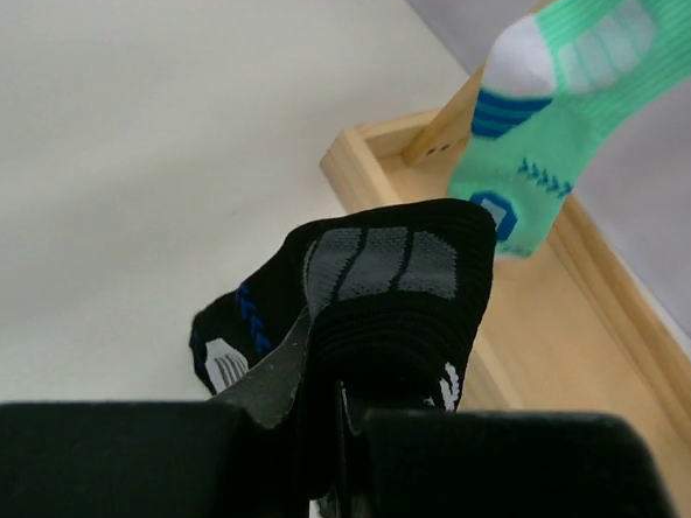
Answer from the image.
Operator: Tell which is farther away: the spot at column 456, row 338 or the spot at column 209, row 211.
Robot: the spot at column 209, row 211
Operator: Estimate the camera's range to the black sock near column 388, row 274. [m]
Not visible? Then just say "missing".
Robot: 0.116 m
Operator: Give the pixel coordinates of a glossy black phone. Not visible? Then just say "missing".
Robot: missing
